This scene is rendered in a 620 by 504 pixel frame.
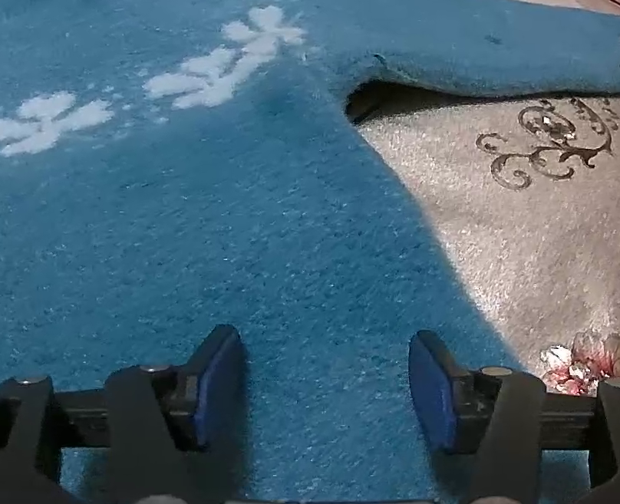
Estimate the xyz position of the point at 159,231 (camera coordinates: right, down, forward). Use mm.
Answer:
(-48, -6, 179)

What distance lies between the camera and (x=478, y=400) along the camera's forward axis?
0.331 feet

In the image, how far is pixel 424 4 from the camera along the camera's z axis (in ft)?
1.037

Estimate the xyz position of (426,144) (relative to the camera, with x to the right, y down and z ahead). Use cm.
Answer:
(5.1, -4.7, 24.7)

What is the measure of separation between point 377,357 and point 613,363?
0.335 ft

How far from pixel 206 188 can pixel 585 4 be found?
42.6 centimetres

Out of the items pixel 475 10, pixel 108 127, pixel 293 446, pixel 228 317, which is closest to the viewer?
pixel 293 446

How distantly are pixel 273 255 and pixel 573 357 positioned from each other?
0.115 meters

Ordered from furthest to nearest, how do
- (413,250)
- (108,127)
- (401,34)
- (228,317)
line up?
(401,34) → (108,127) → (413,250) → (228,317)

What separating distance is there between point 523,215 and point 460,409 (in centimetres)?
15.0

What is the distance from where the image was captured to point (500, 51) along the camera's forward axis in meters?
0.305

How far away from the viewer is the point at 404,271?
0.594ft

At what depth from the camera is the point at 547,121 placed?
0.919ft

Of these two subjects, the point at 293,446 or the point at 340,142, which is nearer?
the point at 293,446

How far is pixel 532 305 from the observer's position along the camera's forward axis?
0.203m

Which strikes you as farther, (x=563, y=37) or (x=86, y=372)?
(x=563, y=37)

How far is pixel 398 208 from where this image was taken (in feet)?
0.633

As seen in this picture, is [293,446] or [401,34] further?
[401,34]

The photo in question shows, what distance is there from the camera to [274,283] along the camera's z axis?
0.172 meters

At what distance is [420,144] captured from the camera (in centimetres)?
24.5

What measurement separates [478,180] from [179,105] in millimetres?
130

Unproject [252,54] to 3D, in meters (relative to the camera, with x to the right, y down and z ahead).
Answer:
(-0.026, -0.088, 0.244)

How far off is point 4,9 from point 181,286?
0.215 meters
